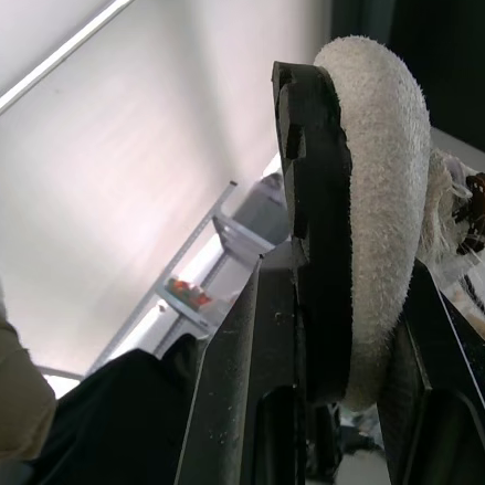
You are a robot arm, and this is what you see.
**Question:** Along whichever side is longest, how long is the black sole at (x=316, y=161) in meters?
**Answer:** 0.063

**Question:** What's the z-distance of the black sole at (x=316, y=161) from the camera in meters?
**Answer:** 0.072

